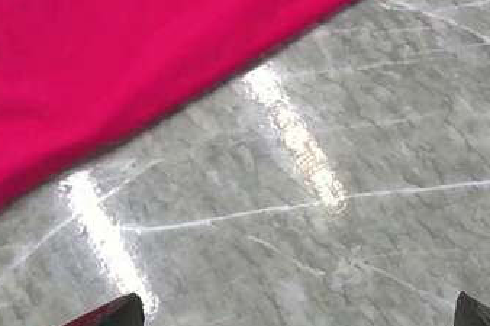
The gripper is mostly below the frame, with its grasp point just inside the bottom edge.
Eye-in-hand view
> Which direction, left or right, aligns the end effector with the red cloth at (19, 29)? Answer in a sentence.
Relative to the end effector, the red cloth at (19, 29) falls on the left.
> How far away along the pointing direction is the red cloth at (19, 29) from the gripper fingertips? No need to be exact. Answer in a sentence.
The along-axis distance from the fingertips to the red cloth at (19, 29) works out to 21 cm.
